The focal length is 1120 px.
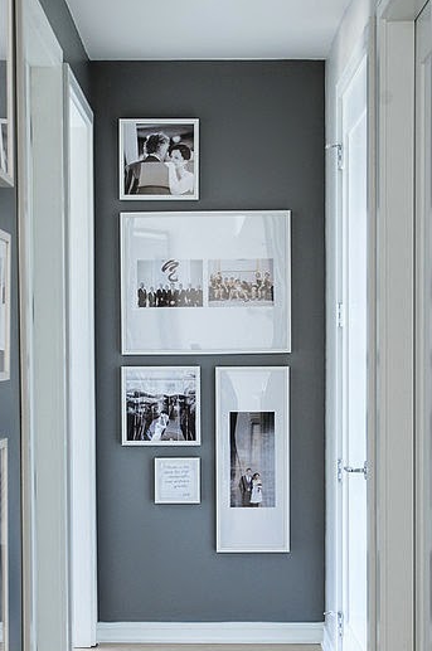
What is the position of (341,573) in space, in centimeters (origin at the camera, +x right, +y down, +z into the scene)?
(51, 101, 449)

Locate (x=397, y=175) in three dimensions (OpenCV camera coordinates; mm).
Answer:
(544, -448, 3396)

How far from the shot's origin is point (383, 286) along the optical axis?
11.2ft

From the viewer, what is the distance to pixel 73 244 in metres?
4.94

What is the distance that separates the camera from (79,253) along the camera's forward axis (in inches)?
195

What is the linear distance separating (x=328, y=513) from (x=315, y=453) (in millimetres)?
279

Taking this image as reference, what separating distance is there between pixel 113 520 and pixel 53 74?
2.11 meters

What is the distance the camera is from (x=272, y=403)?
5.08 metres

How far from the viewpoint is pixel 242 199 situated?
16.8ft

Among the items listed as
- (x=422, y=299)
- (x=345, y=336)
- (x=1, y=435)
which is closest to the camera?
(x=1, y=435)

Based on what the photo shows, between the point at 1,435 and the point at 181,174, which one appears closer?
the point at 1,435

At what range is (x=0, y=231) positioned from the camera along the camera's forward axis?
2674 millimetres

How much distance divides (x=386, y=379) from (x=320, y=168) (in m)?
1.94

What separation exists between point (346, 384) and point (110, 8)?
1699mm

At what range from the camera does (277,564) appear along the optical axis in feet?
16.7

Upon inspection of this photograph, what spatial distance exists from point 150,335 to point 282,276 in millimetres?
658

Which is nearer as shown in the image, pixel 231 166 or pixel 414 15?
pixel 414 15

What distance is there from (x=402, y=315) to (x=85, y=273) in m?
1.94

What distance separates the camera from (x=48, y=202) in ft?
12.7

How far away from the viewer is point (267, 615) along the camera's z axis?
5086 millimetres

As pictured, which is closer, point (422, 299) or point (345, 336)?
point (422, 299)

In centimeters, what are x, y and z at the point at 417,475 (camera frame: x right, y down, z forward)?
(61, 45, 335)

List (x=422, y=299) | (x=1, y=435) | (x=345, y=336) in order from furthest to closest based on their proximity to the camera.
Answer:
1. (x=345, y=336)
2. (x=422, y=299)
3. (x=1, y=435)
